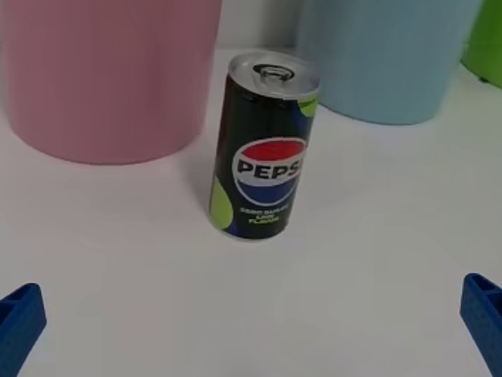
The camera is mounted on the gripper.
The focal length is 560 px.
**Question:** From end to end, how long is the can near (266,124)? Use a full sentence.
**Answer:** The true length of the can near (266,124), not its pixel size, is 113 mm.

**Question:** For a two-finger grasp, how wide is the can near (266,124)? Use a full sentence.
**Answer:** The can near (266,124) has a width of 50 mm.

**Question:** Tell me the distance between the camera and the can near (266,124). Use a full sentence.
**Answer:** Judging by eye, the can near (266,124) is 296 mm from the camera.

